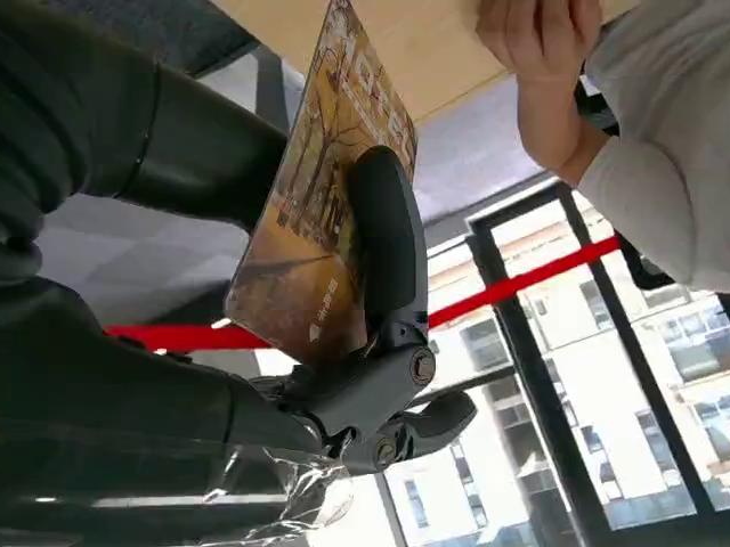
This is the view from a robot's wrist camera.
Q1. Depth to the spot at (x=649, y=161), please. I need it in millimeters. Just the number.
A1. 669

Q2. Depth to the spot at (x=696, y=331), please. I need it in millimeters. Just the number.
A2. 3136

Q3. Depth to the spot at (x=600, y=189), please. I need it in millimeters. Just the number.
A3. 692

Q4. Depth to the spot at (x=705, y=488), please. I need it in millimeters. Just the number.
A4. 2919

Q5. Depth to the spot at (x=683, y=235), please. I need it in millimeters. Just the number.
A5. 670

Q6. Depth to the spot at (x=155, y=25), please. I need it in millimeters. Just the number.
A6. 1261

